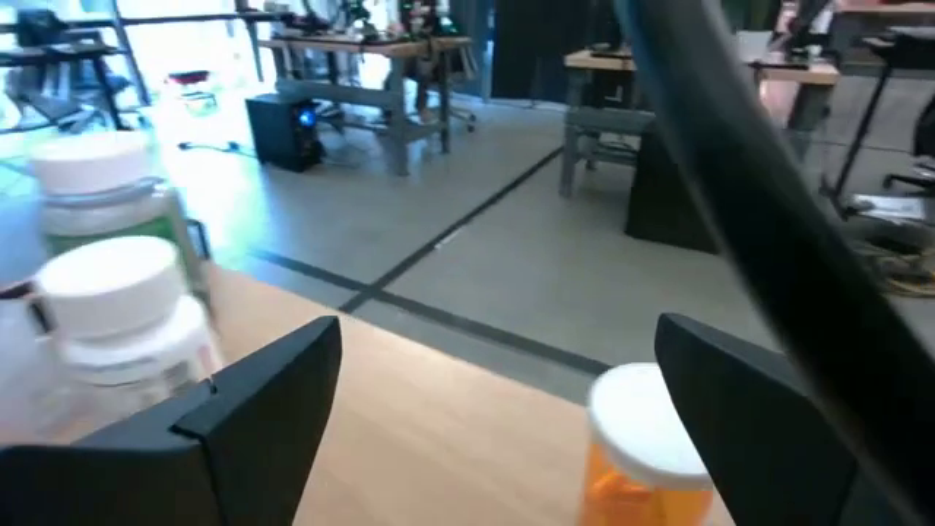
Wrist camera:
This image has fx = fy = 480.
Wrist-cam up/down from the tool axis toward the orange bottle located at (647,482):
Down.
finger alignment to the white ridged cap located at (89,162):
Left: 18 cm, up: 2 cm.
the orange bottle located at (647,482) sideways correction:
Right: 4 cm.
gripper approach distance the white ridged cap located at (89,162):
12 cm.
